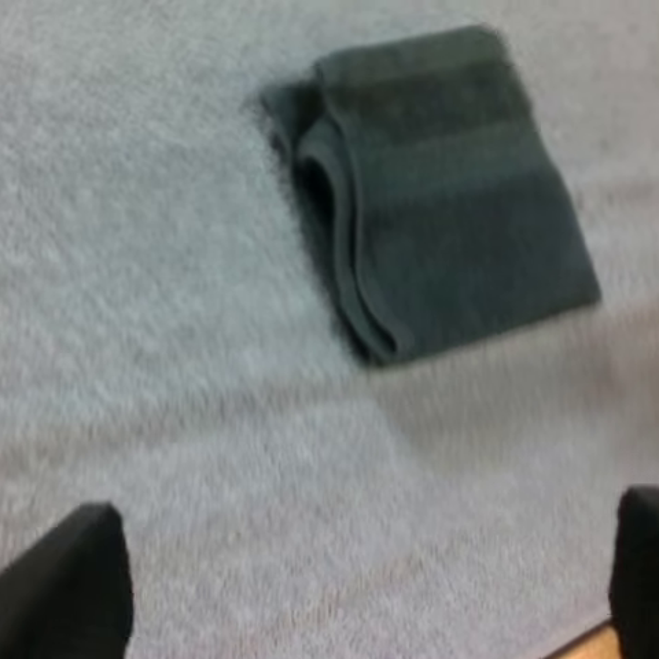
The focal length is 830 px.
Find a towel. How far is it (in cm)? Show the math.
Pixel: (433, 184)
Edges: (378, 45), (484, 337)
Size in pixels = √((484 − 378)² + (337 − 45)²) = 311 px
Real size ≈ 15.1 cm
Distance from the camera = focal length × real size ÷ size in pixels = 830 × 15.1 ÷ 311 = 40.3 cm
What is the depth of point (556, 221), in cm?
44.3
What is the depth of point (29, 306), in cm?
29.8
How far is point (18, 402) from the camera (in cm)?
28.7
